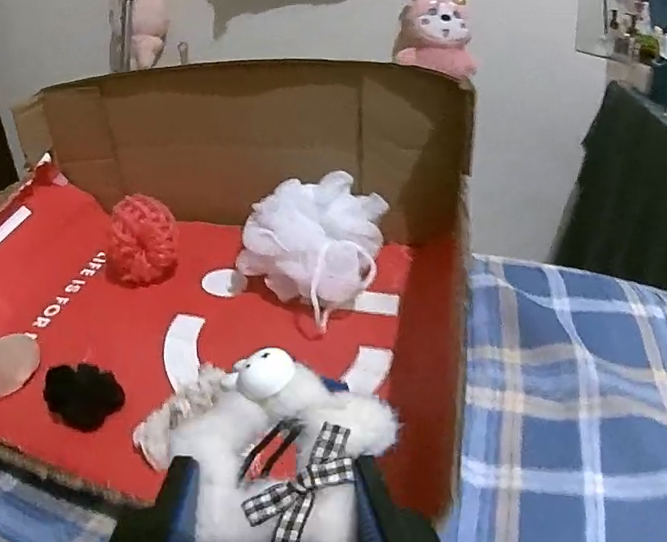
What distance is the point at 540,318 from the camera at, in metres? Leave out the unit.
0.305
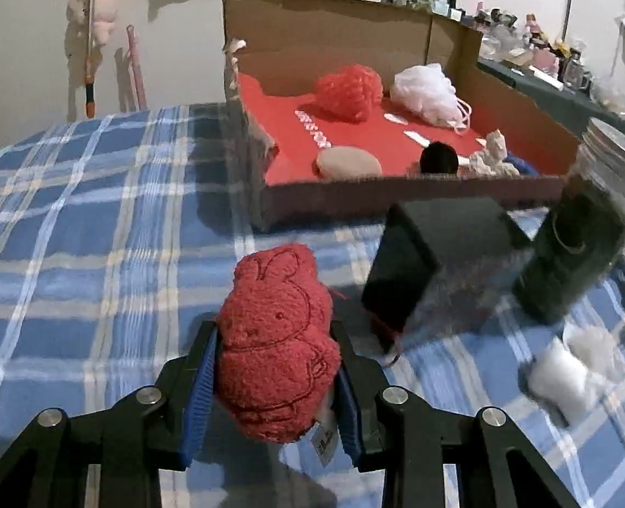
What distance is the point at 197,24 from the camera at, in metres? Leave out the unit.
0.957
